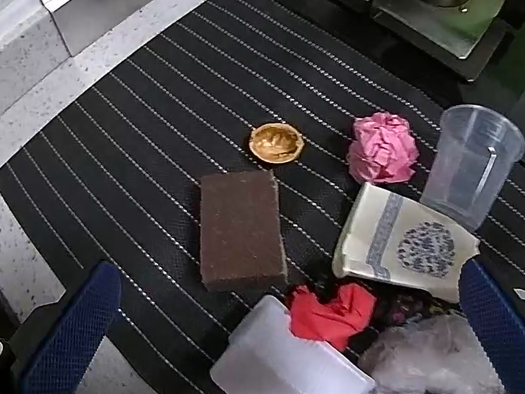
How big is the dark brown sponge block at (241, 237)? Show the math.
Physical size ≈ 7.2 cm
Edges: (237, 173), (245, 289)
Size in the image = √((245 - 237)² + (289 - 173)²) = 116 px
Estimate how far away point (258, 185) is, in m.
0.253
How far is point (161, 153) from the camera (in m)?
0.293
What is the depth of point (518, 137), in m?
0.247
